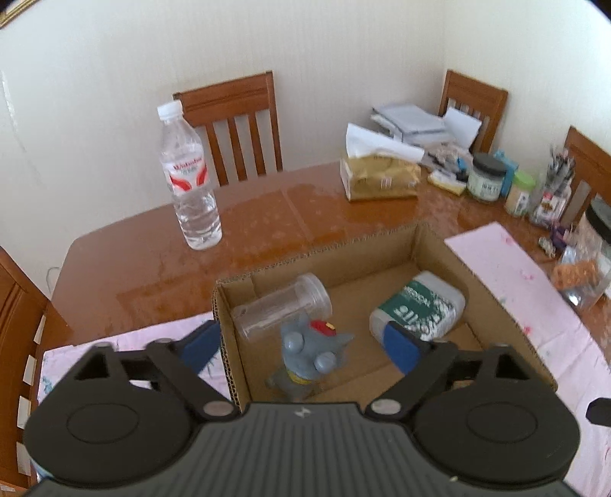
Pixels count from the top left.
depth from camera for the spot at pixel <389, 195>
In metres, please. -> 0.478
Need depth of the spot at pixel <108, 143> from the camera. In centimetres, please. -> 89.1
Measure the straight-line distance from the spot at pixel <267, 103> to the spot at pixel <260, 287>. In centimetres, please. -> 94.6
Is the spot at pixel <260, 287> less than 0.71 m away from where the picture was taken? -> Yes
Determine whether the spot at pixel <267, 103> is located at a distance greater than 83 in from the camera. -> No
